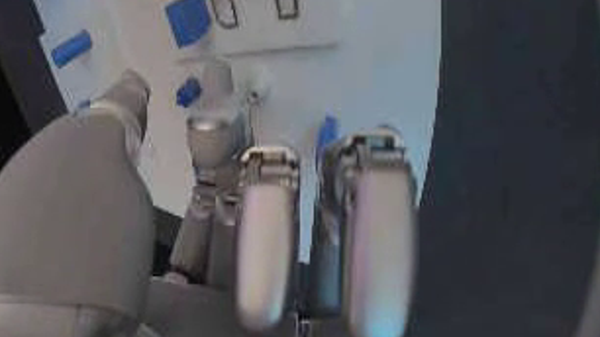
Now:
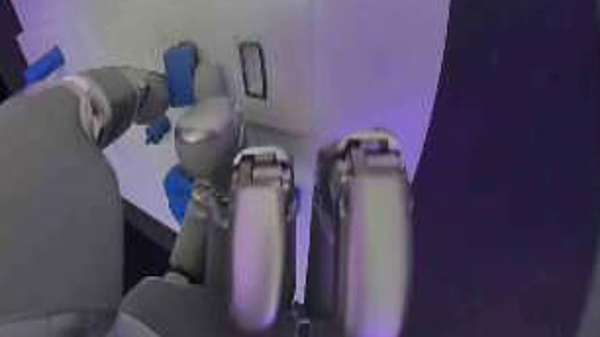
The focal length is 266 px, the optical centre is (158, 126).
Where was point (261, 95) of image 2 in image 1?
[293, 14]
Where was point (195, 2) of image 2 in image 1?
out of view
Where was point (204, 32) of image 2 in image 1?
out of view
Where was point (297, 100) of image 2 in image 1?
[325, 12]
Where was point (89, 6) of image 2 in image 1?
out of view
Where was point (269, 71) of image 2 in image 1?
out of view
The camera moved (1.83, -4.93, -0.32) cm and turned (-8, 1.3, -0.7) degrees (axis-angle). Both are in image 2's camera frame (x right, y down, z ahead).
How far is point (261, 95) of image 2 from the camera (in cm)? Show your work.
Match in image 1: (293, 14)
Lens distortion: too large to triangulate
Depth by eye: about 11.8 cm
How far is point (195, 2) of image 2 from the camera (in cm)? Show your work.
Match in image 1: out of view, so can't triangulate
Depth by eye: about 12.0 cm
